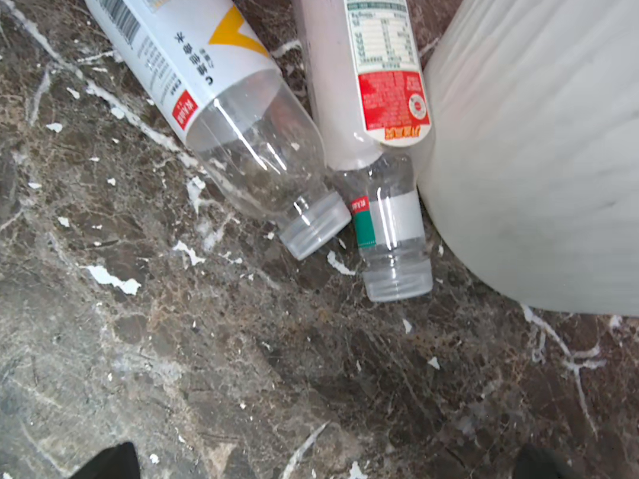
- If you push the bottle near (x=211, y=77) toward the centre of the photo, on which side of it are you, left or right?
(a) right
(b) left
- b
- Would an arrow drawn from the gripper pointing away from the orange chevron aim to the left or right?
(a) left
(b) right
- b
